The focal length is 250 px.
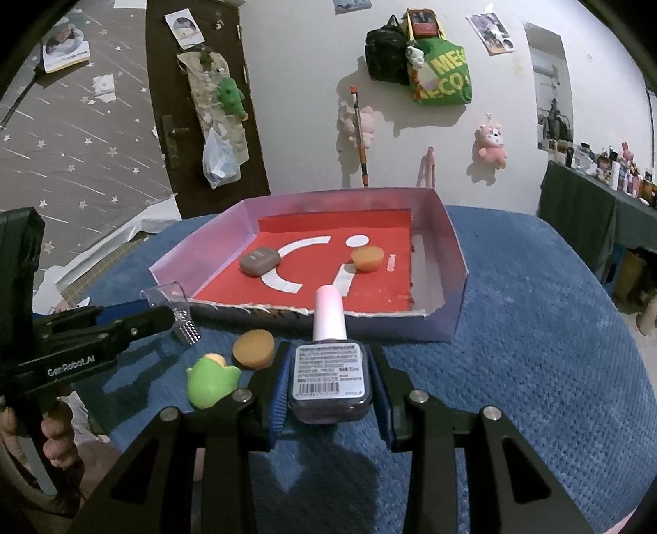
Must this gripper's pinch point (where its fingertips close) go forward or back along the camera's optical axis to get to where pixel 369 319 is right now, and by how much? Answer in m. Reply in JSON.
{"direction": "forward", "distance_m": 0.053}

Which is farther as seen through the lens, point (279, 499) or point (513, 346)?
point (513, 346)

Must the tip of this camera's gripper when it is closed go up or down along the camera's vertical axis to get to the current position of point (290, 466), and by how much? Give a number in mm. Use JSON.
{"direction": "down", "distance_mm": 79}

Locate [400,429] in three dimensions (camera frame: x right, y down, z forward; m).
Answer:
(0.022, 0.044, 0.065)

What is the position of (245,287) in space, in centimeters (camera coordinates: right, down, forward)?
(-10.3, 0.2, 30.0)

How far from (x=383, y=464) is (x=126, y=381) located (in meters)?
0.261

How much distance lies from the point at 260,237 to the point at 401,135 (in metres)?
1.204

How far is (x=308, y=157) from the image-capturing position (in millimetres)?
1435

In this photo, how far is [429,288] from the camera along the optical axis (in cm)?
25.0

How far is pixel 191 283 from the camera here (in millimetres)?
301

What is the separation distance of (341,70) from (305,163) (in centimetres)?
64.6

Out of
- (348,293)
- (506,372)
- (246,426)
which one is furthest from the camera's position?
(348,293)

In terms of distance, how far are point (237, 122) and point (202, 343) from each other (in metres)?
1.380

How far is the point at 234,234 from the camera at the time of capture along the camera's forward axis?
0.387 metres

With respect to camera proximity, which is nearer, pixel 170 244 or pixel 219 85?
pixel 170 244

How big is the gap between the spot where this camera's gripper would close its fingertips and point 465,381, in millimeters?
109

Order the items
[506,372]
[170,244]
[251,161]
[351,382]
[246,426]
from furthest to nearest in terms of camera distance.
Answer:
[251,161] > [170,244] > [506,372] > [351,382] > [246,426]

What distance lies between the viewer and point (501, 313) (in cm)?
20.1

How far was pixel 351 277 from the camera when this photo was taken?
28.4 centimetres

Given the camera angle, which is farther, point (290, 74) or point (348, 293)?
point (290, 74)

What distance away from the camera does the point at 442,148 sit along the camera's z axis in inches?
45.56

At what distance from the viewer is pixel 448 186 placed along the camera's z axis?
1.282 metres

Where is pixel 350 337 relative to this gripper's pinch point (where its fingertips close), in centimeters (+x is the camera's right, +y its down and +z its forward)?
(1.7, 0.7, 8.0)

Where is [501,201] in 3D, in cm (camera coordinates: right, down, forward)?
(104.3, -51.2, 120.5)

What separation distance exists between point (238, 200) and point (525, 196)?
1.739 metres

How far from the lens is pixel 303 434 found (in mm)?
147

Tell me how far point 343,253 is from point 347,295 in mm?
94
